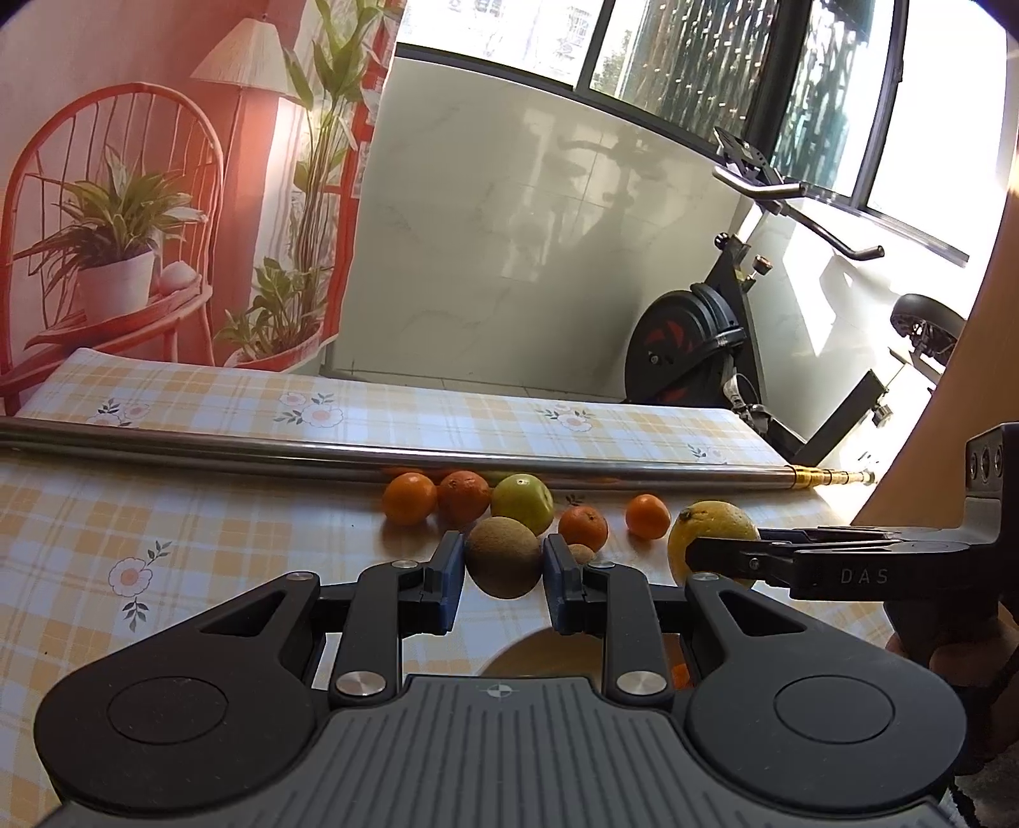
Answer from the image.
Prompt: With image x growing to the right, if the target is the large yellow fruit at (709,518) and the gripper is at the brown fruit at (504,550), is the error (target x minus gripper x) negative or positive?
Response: positive

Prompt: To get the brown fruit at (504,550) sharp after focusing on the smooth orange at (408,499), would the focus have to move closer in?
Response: yes

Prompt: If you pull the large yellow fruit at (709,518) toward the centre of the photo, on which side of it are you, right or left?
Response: left

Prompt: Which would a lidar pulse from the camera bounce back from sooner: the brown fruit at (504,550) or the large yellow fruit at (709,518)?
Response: the brown fruit

